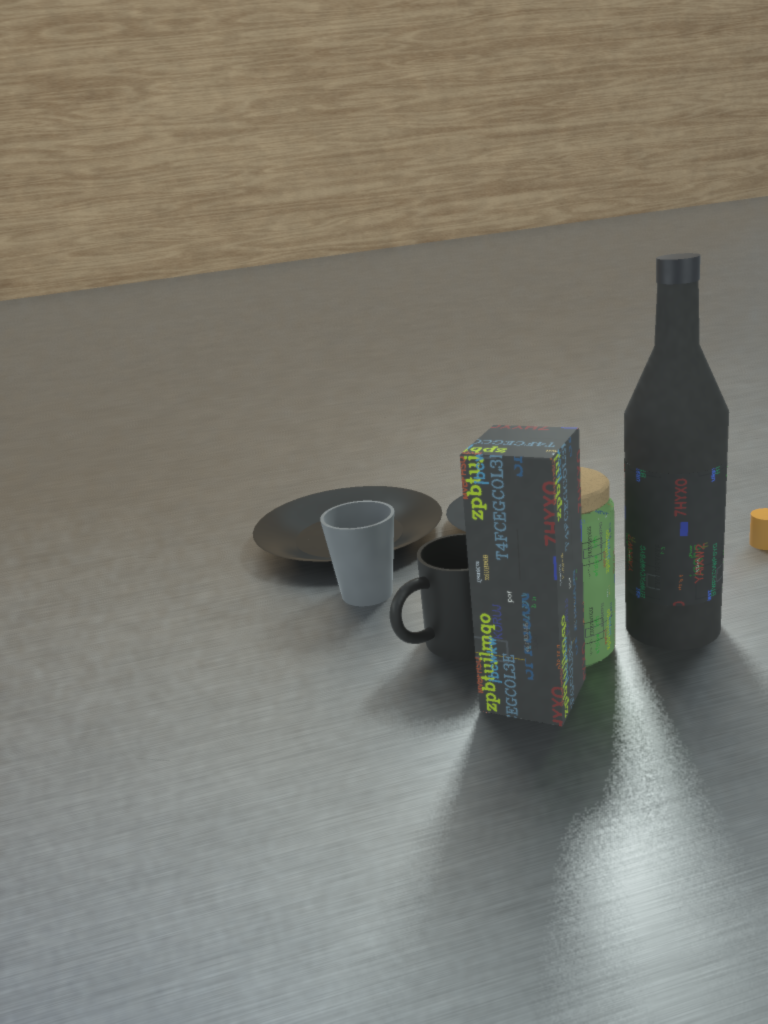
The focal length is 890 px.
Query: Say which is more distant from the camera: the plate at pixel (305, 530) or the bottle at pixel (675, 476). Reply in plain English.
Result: The plate lies farther out.
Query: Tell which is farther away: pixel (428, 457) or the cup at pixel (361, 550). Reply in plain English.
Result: Pixel (428, 457), by depth.
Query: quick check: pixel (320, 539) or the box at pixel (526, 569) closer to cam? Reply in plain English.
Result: The box at pixel (526, 569) is closer to the camera.
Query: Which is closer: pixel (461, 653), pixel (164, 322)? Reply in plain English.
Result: Pixel (461, 653), I think.
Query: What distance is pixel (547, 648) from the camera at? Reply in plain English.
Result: It's roughly 61.5 centimeters from the lens.
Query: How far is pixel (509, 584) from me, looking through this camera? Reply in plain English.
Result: Around 60.9 centimeters.
